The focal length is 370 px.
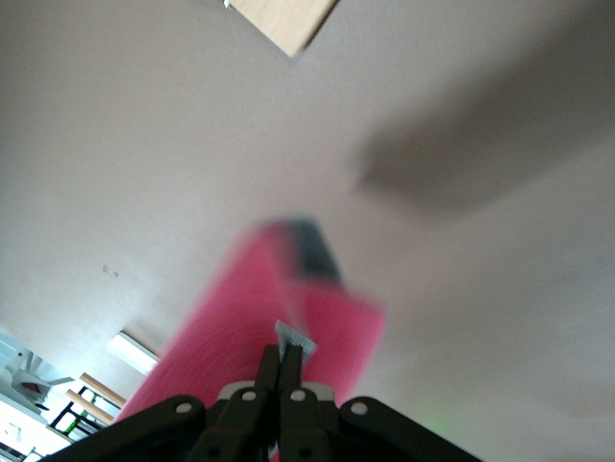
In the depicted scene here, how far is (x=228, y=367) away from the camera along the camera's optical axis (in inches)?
6.07

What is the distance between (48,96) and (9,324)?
2.727ft

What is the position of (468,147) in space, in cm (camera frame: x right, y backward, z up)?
(12.8, -29.9, 6.8)

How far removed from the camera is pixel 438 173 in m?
0.321

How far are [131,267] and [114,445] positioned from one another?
0.542m

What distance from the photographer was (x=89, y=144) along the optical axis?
0.442 meters

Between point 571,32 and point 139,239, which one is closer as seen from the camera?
point 571,32

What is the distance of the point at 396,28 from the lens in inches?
10.41

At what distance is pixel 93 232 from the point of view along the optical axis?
1.828 ft

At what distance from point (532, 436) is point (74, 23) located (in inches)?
28.89

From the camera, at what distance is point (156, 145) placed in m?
0.409

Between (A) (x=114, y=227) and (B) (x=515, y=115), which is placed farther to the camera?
(A) (x=114, y=227)

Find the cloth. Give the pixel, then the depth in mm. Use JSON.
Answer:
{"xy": [240, 326], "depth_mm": 166}

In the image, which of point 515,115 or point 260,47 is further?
point 260,47

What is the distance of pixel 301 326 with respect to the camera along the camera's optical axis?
6.79 inches

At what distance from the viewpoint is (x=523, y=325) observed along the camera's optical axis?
1.291 feet

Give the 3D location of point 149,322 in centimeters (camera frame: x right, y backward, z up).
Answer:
(-29.6, -68.3, -16.7)

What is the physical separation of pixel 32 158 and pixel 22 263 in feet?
1.046
